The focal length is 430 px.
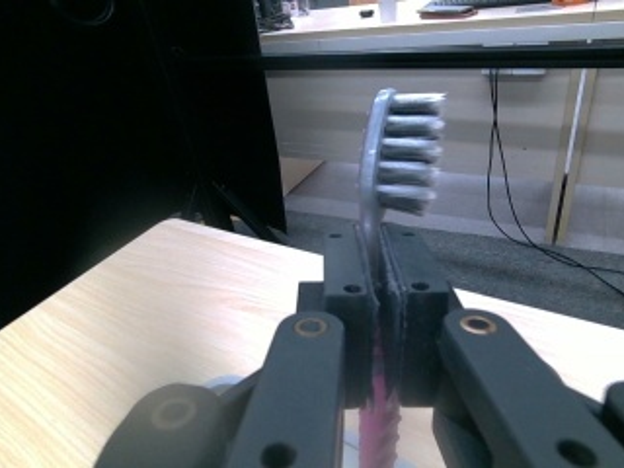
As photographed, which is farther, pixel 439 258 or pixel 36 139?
pixel 439 258

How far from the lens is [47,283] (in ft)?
3.685

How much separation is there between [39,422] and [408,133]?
17.67 inches

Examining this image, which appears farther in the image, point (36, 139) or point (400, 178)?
point (36, 139)

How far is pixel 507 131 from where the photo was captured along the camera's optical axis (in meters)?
1.315

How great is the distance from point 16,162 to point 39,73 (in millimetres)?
217

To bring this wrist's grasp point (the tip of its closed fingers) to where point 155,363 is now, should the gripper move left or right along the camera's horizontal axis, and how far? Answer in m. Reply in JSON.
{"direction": "left", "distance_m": 0.170}

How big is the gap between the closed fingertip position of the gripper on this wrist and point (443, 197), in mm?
1634

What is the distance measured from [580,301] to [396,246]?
1.386 m

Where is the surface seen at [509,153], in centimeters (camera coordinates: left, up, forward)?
(-64.7, 26.4, 135.0)

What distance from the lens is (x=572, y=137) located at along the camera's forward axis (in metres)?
1.224

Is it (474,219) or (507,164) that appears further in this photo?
(474,219)

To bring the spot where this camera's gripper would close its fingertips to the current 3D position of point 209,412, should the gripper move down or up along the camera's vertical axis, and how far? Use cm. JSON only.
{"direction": "down", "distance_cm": 1.7}

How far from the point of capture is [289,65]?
3.734 feet

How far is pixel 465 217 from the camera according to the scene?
5.347 ft

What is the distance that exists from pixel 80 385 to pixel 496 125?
4.294ft

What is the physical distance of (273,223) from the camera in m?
1.713

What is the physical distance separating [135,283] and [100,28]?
34.62 inches

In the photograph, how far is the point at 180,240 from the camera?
618 millimetres

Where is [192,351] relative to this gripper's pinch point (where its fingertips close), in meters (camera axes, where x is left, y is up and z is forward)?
(0.135, -0.113, 0.322)

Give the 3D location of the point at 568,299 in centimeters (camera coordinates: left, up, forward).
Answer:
(-77.5, -19.7, 123.9)

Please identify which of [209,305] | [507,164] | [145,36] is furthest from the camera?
[507,164]

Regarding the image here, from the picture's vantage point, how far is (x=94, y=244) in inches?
47.66

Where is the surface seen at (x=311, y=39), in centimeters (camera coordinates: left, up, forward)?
(0.1, 63.4, 138.1)

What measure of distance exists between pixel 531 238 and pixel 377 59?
0.902 metres

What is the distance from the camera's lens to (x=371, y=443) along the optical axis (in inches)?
3.69

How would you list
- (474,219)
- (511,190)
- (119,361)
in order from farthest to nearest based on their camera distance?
(474,219) → (511,190) → (119,361)
